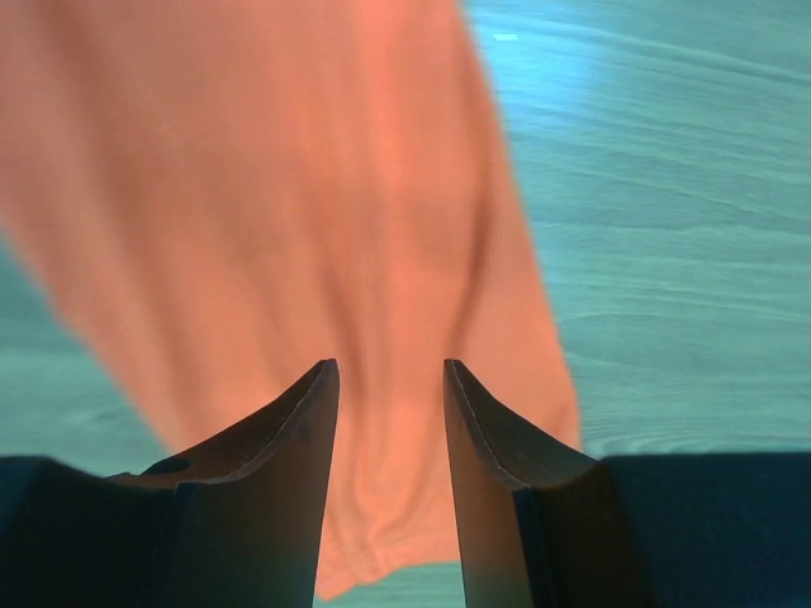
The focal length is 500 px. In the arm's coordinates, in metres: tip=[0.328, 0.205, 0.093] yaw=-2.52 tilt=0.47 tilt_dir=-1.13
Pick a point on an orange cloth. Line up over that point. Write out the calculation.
Orange cloth: pixel (255, 189)
Spot straight below the gripper: (378, 281)
Error right in the picture ≈ -0.047 m
Error up in the picture ≈ 0.042 m
Picture right, in the arm's axes = (cos(yaw), sin(yaw)) = (cos(-2.52), sin(-2.52)) = (-0.813, -0.582)
Picture up, in the arm's axes = (-sin(yaw), cos(yaw)) = (0.582, -0.813)
Move = error right × picture right + error up × picture up = -0.047 × (-0.813, -0.582) + 0.042 × (0.582, -0.813) = (0.063, -0.007) m
Goal = tip + move = (0.328, 0.205) + (0.063, -0.007) = (0.391, 0.198) m
Length of the move = √(0.063² + (-0.007)²) = 0.063 m
Lined up to begin with (within 0.02 m)? 0.063 ≥ 0.02, so no
